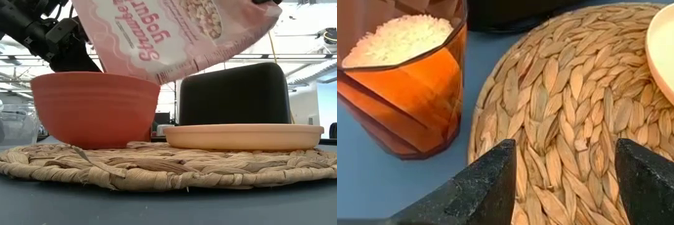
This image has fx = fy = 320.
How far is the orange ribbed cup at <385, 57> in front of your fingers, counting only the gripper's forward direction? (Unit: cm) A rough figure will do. 9
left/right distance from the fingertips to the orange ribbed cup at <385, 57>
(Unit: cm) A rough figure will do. 11 to the left
